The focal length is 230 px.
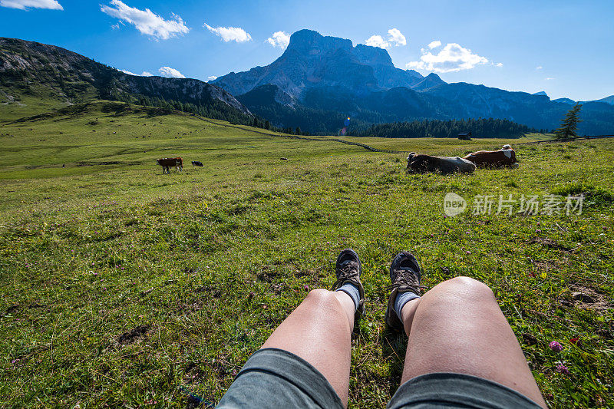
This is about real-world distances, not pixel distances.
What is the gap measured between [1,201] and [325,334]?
30736 millimetres

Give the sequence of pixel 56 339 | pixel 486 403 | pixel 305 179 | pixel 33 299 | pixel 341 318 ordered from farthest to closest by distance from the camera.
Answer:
pixel 305 179 → pixel 33 299 → pixel 56 339 → pixel 341 318 → pixel 486 403

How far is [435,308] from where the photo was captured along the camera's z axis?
2850mm

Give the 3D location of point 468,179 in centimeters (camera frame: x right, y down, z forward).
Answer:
(815, -124, 1177)

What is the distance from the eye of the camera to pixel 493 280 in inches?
179

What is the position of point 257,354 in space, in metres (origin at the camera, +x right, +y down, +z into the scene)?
(-0.52, 1.56, 2.43)

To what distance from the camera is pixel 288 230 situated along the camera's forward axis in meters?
8.34

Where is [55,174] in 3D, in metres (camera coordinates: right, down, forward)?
(-38.56, -4.59, 35.78)

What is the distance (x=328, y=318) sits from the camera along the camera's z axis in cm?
308

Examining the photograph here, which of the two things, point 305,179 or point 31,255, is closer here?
point 31,255

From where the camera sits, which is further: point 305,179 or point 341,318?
point 305,179

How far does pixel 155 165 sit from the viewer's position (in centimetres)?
4156

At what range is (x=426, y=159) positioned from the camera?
604 inches

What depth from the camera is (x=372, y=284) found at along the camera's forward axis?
5027mm

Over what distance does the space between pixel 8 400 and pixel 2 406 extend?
83 mm

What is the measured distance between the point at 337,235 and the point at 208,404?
5395 mm

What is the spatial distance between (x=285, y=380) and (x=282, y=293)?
285 cm

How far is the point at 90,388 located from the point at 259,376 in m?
2.91

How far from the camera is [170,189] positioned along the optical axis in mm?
19375

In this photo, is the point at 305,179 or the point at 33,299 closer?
the point at 33,299

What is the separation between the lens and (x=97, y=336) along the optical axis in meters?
4.11

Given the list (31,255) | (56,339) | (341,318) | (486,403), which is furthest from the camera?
(31,255)

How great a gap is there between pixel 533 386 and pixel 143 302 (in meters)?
6.10
